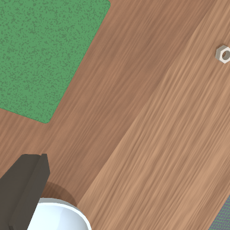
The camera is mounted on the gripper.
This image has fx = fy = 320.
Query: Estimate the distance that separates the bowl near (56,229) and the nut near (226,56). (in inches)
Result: 10.7 in.
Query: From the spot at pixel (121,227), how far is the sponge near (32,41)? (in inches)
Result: 10.5 in.
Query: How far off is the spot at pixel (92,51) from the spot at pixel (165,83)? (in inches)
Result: 3.5 in.
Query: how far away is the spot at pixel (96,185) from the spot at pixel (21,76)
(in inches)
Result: 6.5 in.
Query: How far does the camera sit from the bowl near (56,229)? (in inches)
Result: 14.5 in.
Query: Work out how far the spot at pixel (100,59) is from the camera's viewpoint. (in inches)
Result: 12.0 in.
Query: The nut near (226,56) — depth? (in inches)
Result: 13.4 in.
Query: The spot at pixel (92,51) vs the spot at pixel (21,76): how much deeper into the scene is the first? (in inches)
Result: 1.8 in.
